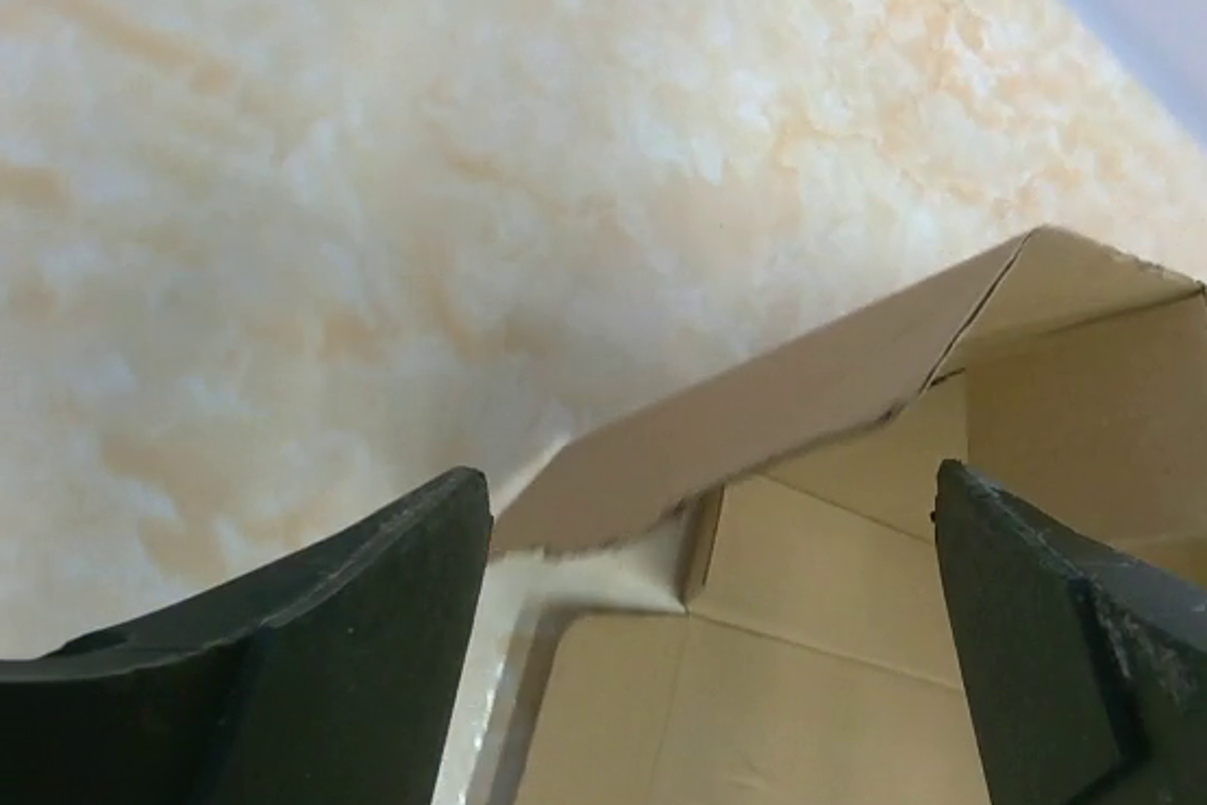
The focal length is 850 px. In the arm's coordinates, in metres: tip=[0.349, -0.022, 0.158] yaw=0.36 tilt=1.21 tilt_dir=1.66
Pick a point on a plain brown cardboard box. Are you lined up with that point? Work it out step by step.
Plain brown cardboard box: at (766, 745)
Going straight down, the gripper lands at: (446, 531)
Gap right in the picture ≈ 0.129 m
Gap up in the picture ≈ -0.073 m
Picture right, in the arm's axes = (cos(yaw), sin(yaw)) = (cos(0.36), sin(0.36)) = (0.936, 0.352)
Picture up, in the arm's axes = (-sin(yaw), cos(yaw)) = (-0.352, 0.936)
Move = gap right × picture right + gap up × picture up = 0.129 × (0.936, 0.352) + (-0.073) × (-0.352, 0.936) = (0.146, -0.023) m
New position = tip + move = (0.349, -0.022) + (0.146, -0.023) = (0.495, -0.045) m
Length of the move = √(0.146² + (-0.023)²) = 0.148 m
Lined up (within 0.02 m)? 0.148 ≥ 0.02, so no
